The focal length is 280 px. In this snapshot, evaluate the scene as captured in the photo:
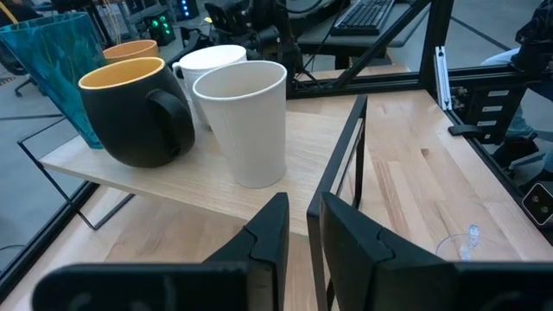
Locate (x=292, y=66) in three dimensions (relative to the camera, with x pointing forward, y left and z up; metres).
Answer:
(0.689, -0.034, 0.227)

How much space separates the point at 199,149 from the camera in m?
0.36

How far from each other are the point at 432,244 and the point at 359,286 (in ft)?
1.22

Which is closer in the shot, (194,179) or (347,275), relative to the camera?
(347,275)

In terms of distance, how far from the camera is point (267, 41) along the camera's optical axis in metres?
0.48

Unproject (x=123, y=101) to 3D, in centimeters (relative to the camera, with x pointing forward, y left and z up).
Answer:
(26.5, 14.8, 5.4)

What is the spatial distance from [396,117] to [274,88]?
0.51m

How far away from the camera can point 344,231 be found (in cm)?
7.5

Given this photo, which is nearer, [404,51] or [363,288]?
[363,288]

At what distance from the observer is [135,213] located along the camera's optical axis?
49.1 cm

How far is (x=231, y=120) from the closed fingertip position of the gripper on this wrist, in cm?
13.4

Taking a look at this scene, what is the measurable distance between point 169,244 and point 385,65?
0.80 m

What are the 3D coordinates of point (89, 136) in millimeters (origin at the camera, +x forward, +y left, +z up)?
(379, 258, 30)

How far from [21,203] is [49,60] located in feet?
8.18

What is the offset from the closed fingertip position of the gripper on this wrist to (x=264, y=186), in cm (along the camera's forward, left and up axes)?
(17.5, 2.4, -0.9)

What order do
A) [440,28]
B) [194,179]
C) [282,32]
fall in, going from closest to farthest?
1. [194,179]
2. [282,32]
3. [440,28]

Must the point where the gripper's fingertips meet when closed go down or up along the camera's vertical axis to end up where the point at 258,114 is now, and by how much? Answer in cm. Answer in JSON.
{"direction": "up", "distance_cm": 5.4}

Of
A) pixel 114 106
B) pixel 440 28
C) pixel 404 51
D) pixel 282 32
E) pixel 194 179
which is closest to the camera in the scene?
pixel 114 106

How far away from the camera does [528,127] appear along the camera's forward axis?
1589mm

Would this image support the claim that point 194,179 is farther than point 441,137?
No

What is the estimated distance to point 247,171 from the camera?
269 mm

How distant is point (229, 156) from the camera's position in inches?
10.45

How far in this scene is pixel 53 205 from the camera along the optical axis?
6.628ft

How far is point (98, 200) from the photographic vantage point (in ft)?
1.73

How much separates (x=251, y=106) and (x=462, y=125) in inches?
21.22

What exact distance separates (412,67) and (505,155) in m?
1.26

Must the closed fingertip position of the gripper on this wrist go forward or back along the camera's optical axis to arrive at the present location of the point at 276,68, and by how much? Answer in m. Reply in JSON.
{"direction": "forward", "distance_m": 0.141}
